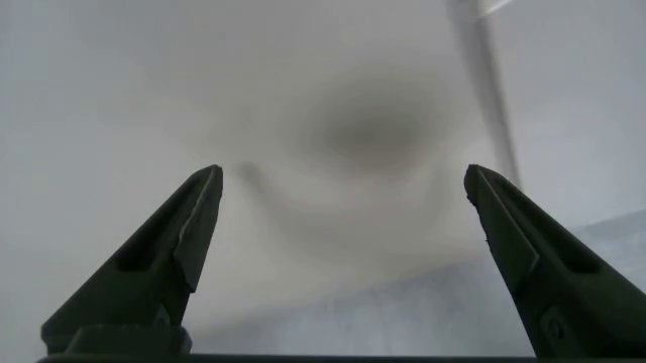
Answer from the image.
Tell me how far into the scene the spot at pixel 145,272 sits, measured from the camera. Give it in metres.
Approx. 0.076 metres
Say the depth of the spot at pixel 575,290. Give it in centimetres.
Approx. 7.2 centimetres
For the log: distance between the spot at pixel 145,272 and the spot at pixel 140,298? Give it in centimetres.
Approx. 0.7 centimetres
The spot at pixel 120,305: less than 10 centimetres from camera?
Yep
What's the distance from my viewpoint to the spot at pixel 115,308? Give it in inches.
Approx. 2.7 inches
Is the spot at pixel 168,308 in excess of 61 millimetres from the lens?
Yep
